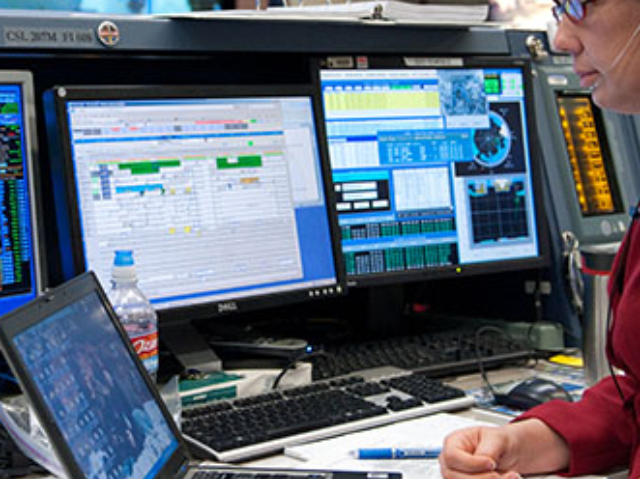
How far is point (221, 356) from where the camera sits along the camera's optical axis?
183 centimetres

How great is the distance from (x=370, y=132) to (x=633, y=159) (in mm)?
605

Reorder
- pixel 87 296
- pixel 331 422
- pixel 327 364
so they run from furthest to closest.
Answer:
pixel 327 364 > pixel 331 422 > pixel 87 296

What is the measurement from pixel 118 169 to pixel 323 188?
0.38 m

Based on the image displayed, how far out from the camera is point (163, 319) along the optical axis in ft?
5.53

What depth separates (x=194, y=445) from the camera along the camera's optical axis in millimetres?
1396

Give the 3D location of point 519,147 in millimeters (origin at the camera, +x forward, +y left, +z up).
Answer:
(2164, -347, 162)

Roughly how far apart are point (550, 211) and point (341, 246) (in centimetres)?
47

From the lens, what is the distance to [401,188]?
2024mm

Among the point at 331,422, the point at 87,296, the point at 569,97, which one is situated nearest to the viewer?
the point at 87,296

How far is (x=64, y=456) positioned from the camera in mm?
1021

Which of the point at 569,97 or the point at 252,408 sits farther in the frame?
the point at 569,97

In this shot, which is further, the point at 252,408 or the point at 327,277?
the point at 327,277

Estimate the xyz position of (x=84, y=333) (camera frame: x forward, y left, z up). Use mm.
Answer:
(1223, 242, -97)

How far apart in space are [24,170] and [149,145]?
19 centimetres

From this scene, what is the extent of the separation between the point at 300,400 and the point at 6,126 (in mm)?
539

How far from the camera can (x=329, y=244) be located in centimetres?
191

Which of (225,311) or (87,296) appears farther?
(225,311)

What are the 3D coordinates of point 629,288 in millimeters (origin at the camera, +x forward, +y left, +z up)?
(1294, -319, -51)

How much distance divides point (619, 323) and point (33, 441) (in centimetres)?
64

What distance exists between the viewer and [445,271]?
2073 millimetres

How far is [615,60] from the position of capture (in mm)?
1353

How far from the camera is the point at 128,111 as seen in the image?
66.4 inches
